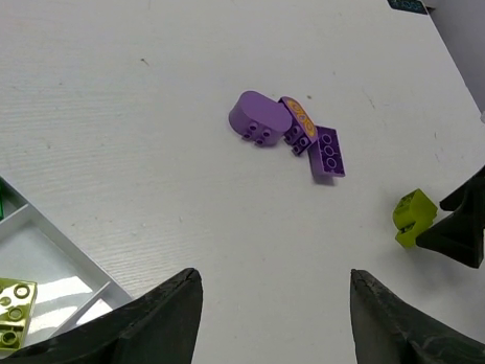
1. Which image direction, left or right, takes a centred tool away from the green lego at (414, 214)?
Left
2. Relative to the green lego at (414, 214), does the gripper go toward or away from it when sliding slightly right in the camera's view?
Toward
